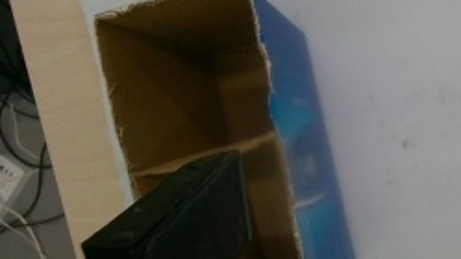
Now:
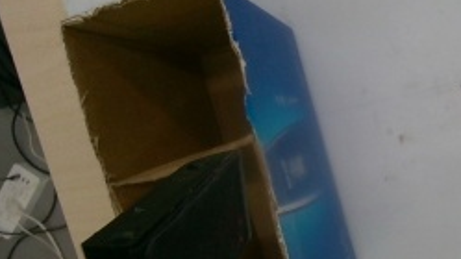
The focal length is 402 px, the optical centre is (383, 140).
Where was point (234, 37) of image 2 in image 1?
[261, 39]
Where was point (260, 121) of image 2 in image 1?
[281, 119]
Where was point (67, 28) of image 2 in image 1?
[100, 22]
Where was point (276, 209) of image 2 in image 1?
[293, 205]
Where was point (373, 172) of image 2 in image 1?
[375, 176]
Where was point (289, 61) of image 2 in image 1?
[302, 65]
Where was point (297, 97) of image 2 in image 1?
[309, 99]
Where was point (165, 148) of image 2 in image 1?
[180, 143]
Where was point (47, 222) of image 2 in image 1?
[28, 216]
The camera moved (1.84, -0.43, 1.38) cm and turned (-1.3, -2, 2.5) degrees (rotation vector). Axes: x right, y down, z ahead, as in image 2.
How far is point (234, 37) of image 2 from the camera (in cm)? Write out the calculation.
Match in image 1: (261, 39)
Lens distortion: small
Without the rotation = (261, 39) rotated by (1.3, 2, -2.5) degrees = (271, 35)
Parallax in x = 271 − 234 = 37 px
Pixels from centre = 271 − 383 = -112 px
Depth = (focal length × move right − pixels from centre × move ahead) / parallax = (402 × 1.84 − (-112) × 1.38) / 37 = (739.68 − (-154.56)) / 37 = 894.24 / 37 = 24.2 cm
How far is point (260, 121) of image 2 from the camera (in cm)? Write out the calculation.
Match in image 1: (281, 119)
Lens distortion: small
Without the rotation = (281, 119) rotated by (1.3, 2, -2.5) degrees = (295, 114)
Parallax in x = 295 − 260 = 35 px
Pixels from centre = 295 − 383 = -88 px
Depth = (focal length × move right − pixels from centre × move ahead) / parallax = (402 × 1.84 − (-88) × 1.38) / 35 = (739.68 − (-121.44)) / 35 = 861.12 / 35 = 24.6 cm
